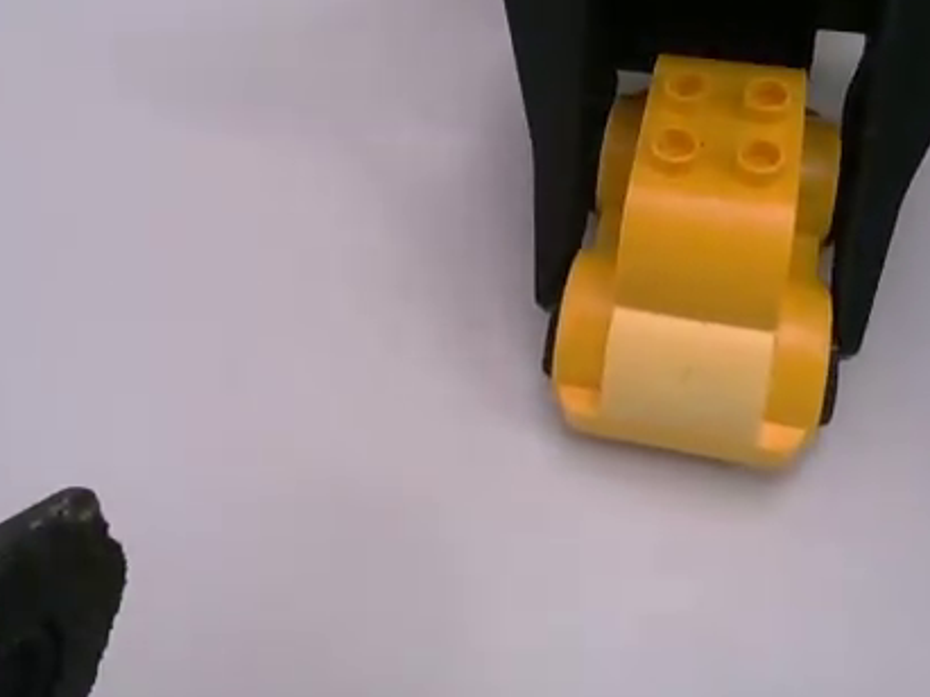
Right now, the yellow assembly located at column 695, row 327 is 0.085 metres from the gripper tips.
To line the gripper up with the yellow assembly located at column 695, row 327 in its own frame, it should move 0.032 metres right and 0.022 metres down.
